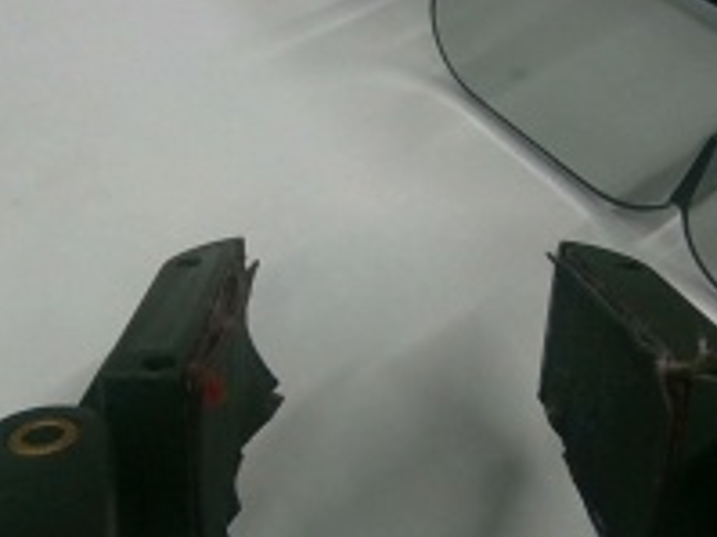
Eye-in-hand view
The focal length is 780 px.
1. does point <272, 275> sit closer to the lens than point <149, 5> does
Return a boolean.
True
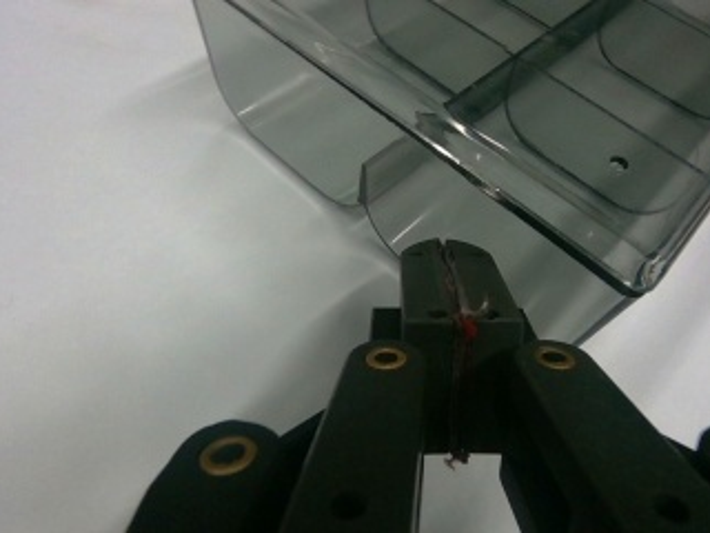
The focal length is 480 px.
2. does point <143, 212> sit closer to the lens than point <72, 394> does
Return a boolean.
False
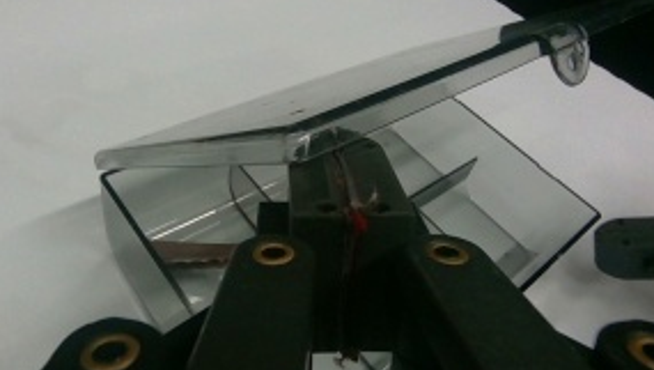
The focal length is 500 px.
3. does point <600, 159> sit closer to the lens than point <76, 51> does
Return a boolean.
False
